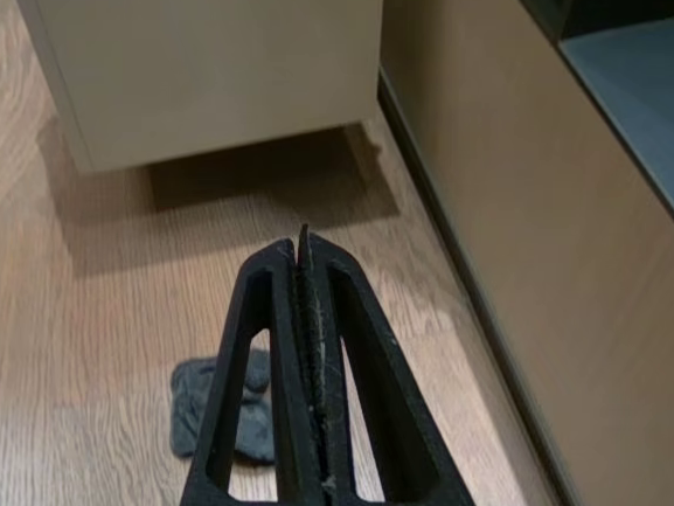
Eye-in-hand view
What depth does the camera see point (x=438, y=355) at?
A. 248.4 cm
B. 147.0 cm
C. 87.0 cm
C
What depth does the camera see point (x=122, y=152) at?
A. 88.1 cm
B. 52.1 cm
A
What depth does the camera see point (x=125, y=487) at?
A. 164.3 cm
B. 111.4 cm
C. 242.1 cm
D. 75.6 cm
D
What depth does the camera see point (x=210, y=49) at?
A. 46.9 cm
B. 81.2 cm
B
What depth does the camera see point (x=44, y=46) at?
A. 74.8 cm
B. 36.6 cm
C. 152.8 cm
A
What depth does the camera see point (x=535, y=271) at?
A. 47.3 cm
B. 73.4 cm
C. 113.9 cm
B
